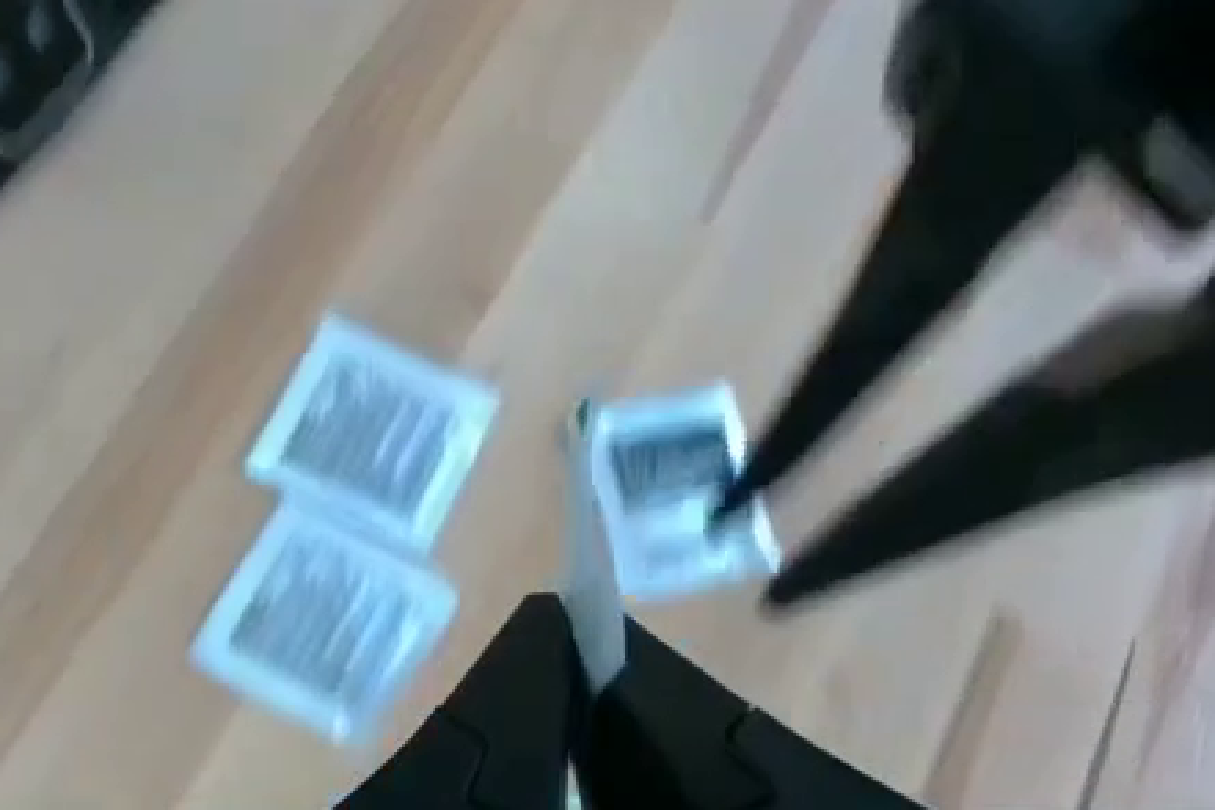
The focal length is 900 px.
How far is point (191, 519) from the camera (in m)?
0.247
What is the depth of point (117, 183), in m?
0.268
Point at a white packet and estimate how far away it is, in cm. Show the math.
Position in the image: (367, 450)
Edges: (285, 392), (464, 477)
Apparent span = sqrt((464 - 285)^2 + (477 - 392)^2) = 198 px
Physical span: about 5.7 cm
Distance = focal length * physical span / apparent span = 900 * 5.7 / 198 = 25.9 cm
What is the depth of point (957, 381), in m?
0.285
